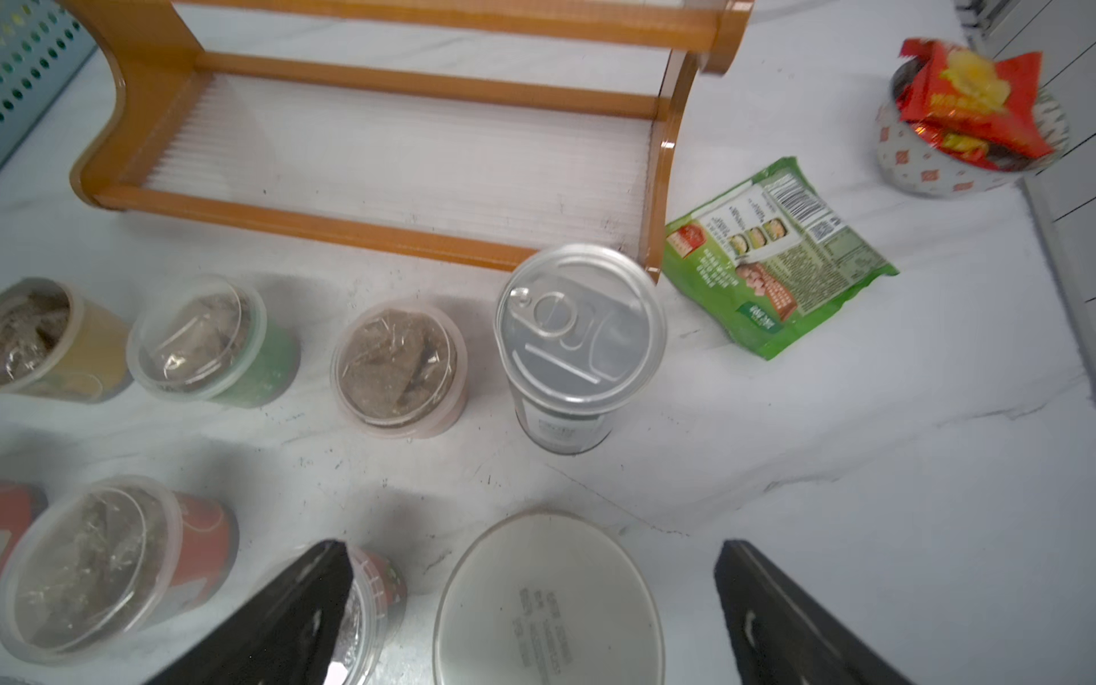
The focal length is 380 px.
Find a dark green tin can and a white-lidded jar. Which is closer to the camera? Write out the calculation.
Dark green tin can: pixel (579, 331), depth ≈ 16.3 cm
White-lidded jar: pixel (549, 604), depth ≈ 13.6 cm
Compare the depths: 13.6 < 16.3
Answer: white-lidded jar
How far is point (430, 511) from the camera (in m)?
0.25
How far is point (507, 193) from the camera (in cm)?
34.4
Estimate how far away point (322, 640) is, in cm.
8.4
